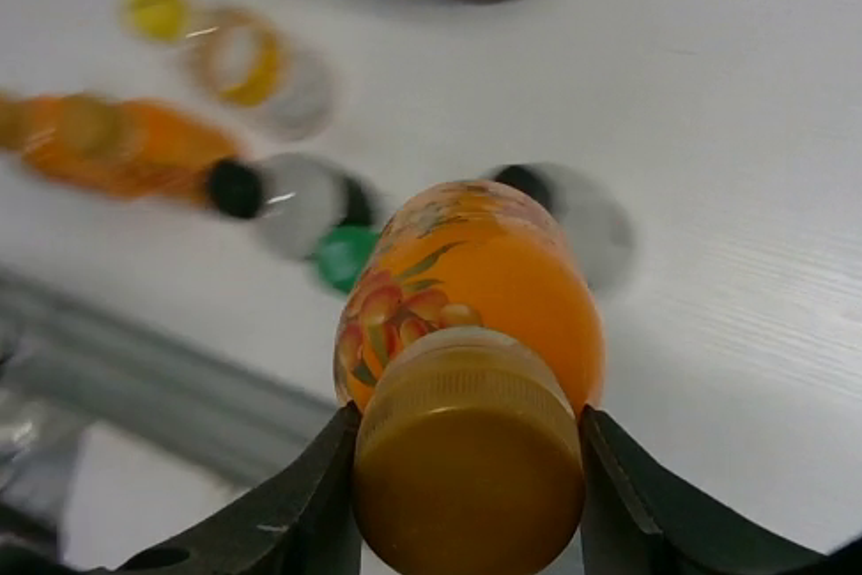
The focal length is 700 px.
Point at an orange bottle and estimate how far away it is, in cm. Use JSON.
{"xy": [468, 361], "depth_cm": 12.1}
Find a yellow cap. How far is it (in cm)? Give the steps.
Location: (468, 473)
Edges: (356, 459), (579, 459)
Span in pixels = 579 - 356 = 223 px
Physical span ~ 3.7 cm
Distance from the camera = focal length * physical span / span in pixels = 700 * 3.7 / 223 = 11.6 cm
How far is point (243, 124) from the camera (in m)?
0.506
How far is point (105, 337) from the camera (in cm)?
54.5
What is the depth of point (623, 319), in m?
0.408
